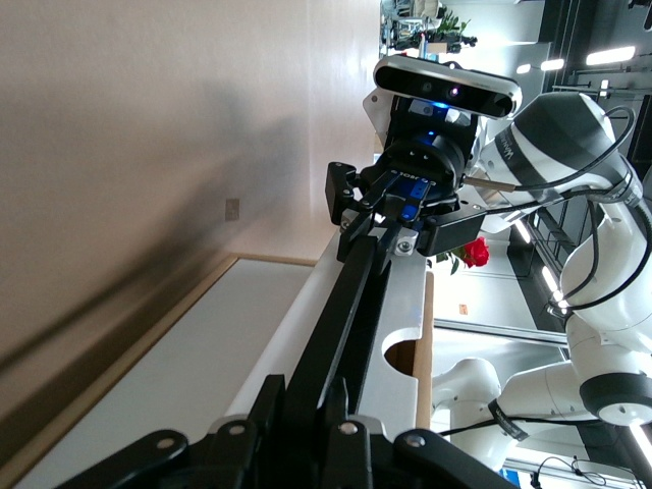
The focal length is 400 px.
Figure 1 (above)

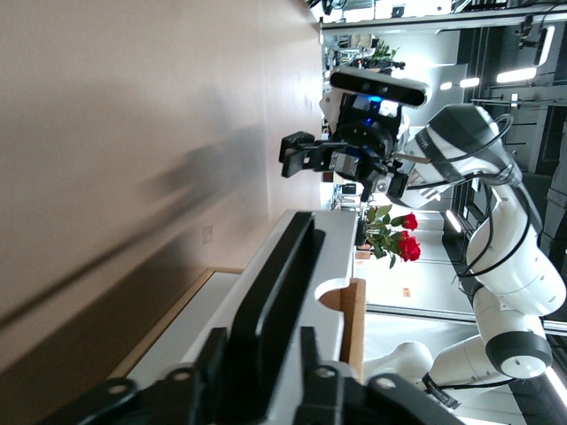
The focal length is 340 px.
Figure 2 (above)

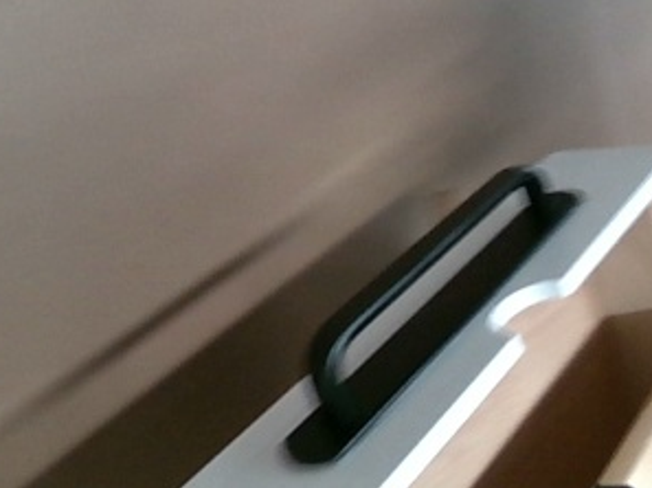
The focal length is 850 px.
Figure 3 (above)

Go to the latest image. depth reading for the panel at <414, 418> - 30 centimeters
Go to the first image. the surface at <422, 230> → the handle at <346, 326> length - 13 centimeters
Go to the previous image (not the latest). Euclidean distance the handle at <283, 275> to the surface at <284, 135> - 69 centimeters
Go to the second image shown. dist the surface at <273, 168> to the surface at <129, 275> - 49 centimeters
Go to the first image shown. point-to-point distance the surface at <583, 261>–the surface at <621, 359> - 15 centimeters
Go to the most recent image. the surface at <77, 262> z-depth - 40 centimeters
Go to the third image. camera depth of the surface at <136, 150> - 42 centimeters
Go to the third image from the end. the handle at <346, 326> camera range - 18 centimeters
